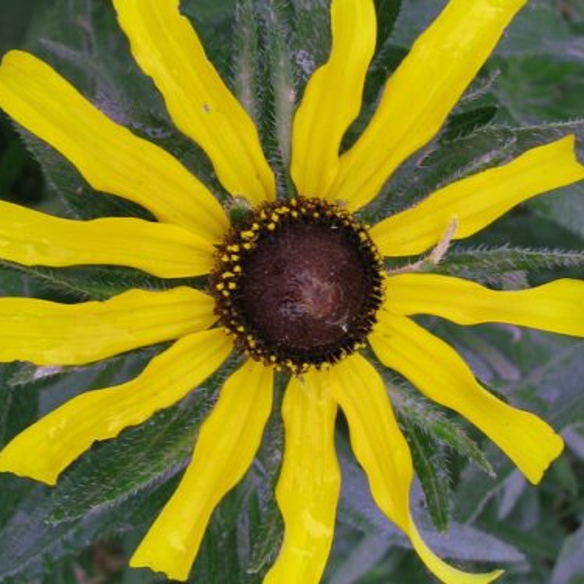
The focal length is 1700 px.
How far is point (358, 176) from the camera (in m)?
0.17
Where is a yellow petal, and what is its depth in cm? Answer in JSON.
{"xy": [67, 235], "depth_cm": 16.5}
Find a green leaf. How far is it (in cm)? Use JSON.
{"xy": [468, 160], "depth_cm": 17.4}
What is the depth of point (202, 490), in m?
0.17
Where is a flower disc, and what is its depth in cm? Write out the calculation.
Location: (298, 283)
Edge pixels: (286, 367), (311, 199)
Span in pixels = √((311 − 286)² + (367 − 199)²) = 170 px
Real span ≈ 1.7 cm
Depth = focal length × real span / span in pixels = 1700 × 1.7 / 170 = 17.0 cm
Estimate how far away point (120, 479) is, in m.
0.17
